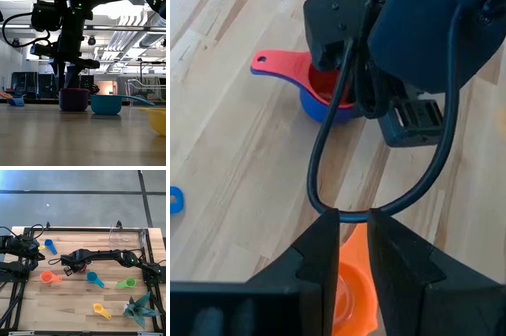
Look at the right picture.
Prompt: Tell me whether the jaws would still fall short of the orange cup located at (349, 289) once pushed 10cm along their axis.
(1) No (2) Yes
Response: (2)

